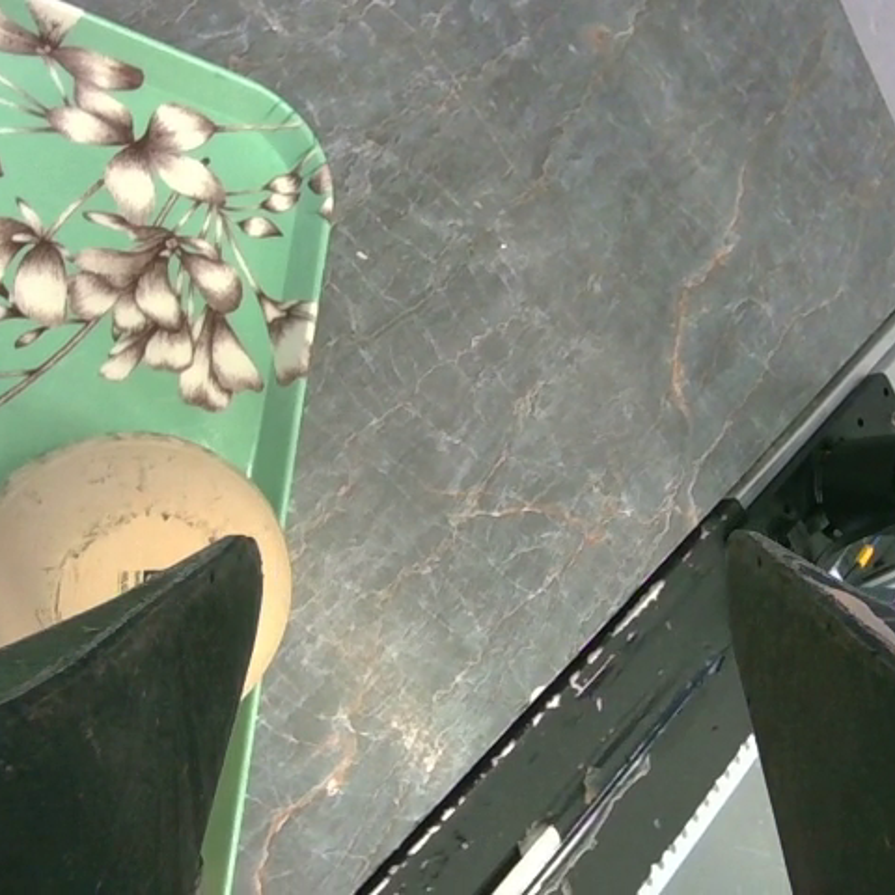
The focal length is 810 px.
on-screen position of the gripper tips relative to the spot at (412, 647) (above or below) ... above
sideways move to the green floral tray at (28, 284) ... 0.170m left
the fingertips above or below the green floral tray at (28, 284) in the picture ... below
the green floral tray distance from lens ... 0.294m
